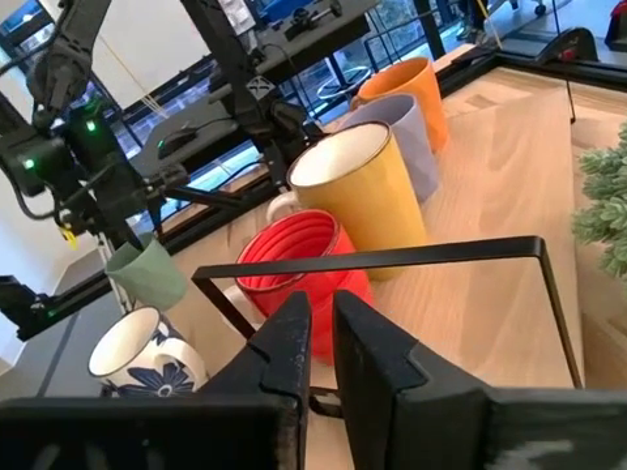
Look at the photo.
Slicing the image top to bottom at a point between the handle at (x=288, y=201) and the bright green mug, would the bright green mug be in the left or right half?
left

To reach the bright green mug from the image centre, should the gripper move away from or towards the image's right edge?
away from

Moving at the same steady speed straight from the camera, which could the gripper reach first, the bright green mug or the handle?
the handle

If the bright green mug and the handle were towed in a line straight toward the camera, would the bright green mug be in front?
no

